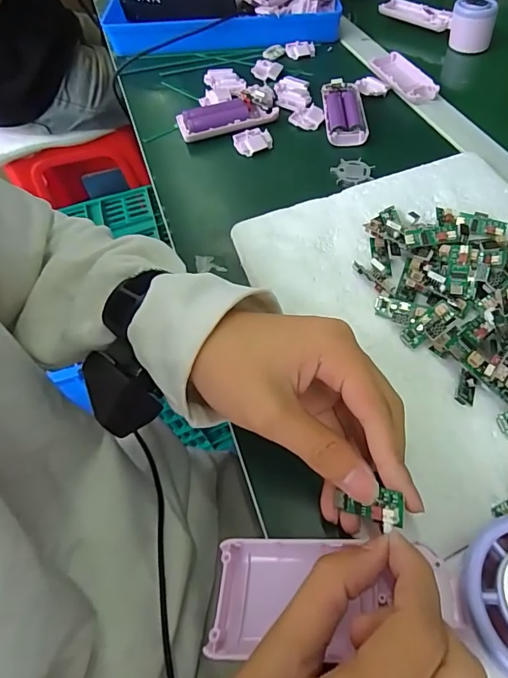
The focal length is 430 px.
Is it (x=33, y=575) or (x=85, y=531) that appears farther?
(x=85, y=531)

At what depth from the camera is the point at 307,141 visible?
1.413ft

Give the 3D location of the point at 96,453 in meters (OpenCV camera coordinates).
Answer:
(-0.102, 0.071, 0.352)

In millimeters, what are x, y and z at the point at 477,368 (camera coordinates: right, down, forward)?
(140, 15, 253)

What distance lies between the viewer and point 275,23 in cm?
50.2

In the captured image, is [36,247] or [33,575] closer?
[33,575]

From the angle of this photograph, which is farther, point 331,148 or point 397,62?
point 397,62

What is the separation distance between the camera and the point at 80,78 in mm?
845

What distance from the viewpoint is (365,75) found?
1.500 ft

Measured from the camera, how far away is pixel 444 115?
42.1 centimetres

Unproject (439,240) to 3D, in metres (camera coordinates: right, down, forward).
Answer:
(0.140, -0.075, 0.294)

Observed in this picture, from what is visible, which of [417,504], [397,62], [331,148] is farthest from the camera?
[397,62]

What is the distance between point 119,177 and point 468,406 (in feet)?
3.191

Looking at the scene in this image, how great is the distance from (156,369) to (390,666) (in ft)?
0.557

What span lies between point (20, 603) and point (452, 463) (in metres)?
0.221

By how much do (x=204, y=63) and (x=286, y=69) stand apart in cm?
11.3

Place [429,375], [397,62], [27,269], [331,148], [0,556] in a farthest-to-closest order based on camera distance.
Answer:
1. [397,62]
2. [331,148]
3. [27,269]
4. [429,375]
5. [0,556]

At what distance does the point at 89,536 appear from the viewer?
33.8 cm

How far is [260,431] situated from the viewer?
0.233 meters

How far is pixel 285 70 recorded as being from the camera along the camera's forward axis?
0.485 m

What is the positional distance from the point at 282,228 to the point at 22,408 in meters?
0.210

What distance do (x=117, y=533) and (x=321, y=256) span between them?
0.784 feet

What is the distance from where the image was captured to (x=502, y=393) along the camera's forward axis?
248mm
